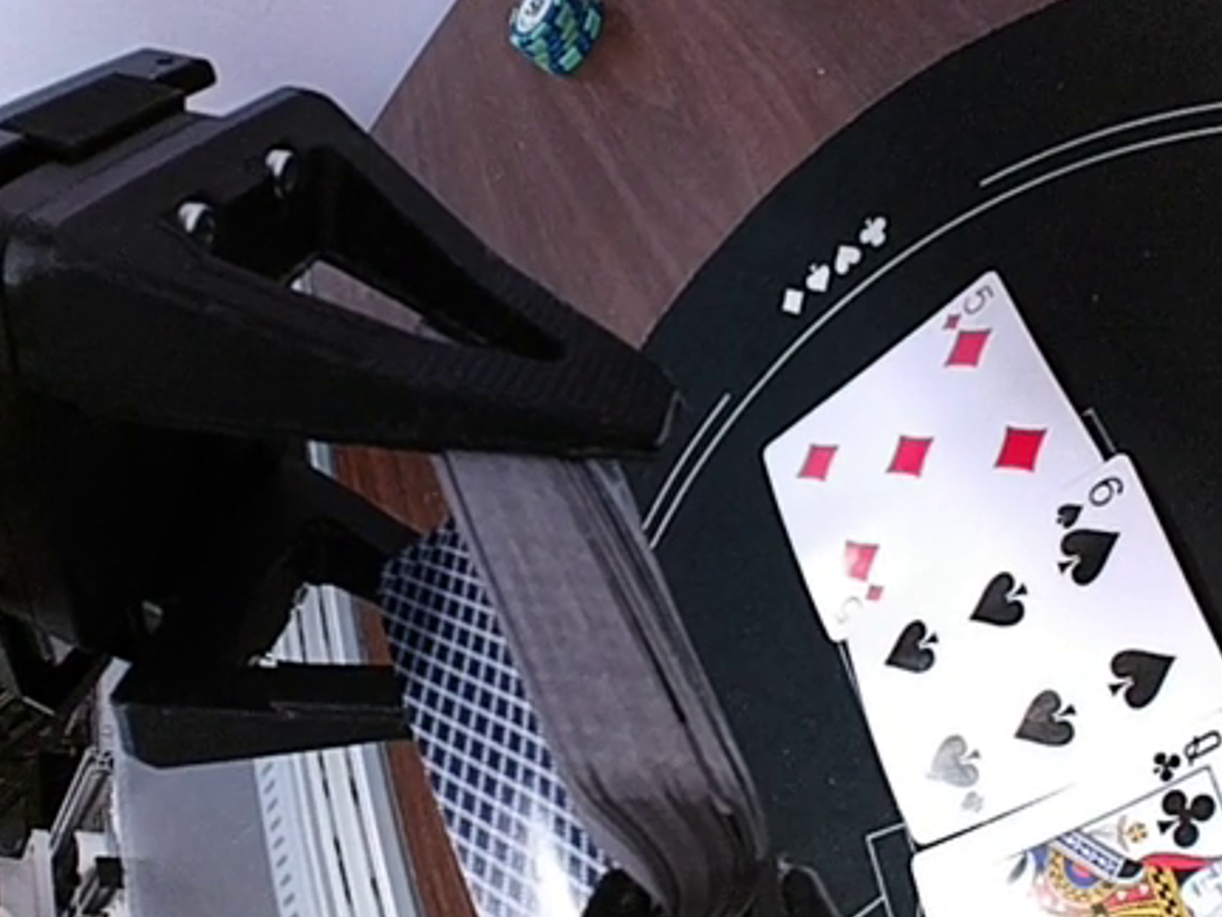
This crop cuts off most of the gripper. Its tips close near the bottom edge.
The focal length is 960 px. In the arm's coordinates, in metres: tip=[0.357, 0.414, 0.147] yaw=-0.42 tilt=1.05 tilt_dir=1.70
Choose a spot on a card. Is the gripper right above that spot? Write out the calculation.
Card: pixel (1124, 912)
Spot straight below the gripper: (1115, 822)
Error right in the picture ≈ 0.001 m
Error up in the picture ≈ -0.020 m
Picture right, in the arm's axes = (cos(yaw), sin(yaw)) = (cos(-0.42), sin(-0.42)) = (0.913, -0.408)
Picture up, in the arm's axes = (-sin(yaw), cos(yaw)) = (0.408, 0.913)
Move = error right * picture right + error up * picture up = 0.001 * (0.913, -0.408) + (-0.020) * (0.408, 0.913) = (-0.007, -0.019) m
Goal = tip + move = (0.357, 0.414) + (-0.007, -0.019) = (0.350, 0.395) m
Length of the move = sqrt((-0.007)^2 + (-0.019)^2) = 0.02025 m
Lined up (within 0.02 m)? 0.02025 >= 0.02, so no
